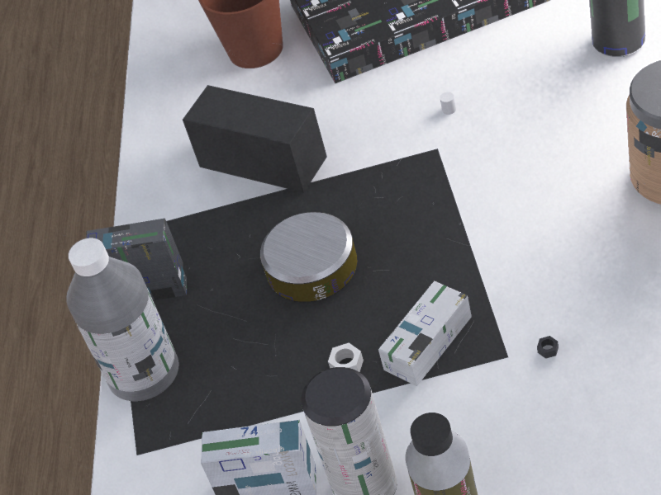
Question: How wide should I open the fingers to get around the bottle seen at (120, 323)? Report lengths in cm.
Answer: 7 centimetres

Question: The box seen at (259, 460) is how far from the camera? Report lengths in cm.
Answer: 117 centimetres

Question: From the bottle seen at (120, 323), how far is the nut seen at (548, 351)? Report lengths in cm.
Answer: 36 centimetres

